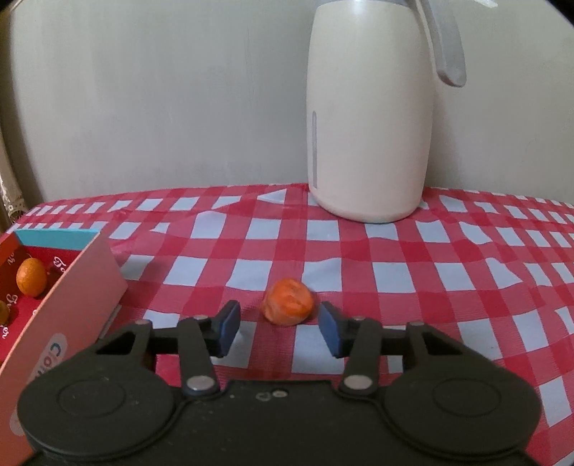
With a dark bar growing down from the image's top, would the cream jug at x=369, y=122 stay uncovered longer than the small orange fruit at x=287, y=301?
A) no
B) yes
A
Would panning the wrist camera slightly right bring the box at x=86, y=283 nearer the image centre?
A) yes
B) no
B
